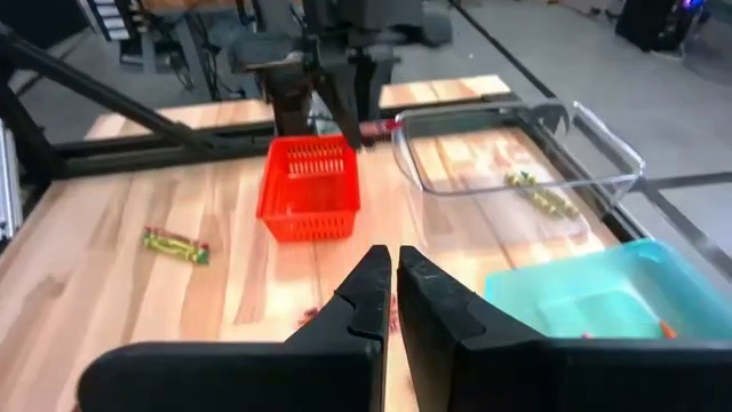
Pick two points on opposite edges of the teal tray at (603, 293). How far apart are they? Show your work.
Actual size ~ 20.0 cm
Edges: (486, 287), (715, 289)
Size in pixels = sqrt((715 - 486)**2 + (289 - 287)**2) = 229 px
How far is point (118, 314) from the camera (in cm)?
37.7
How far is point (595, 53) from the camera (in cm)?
283.0
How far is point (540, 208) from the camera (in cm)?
39.5
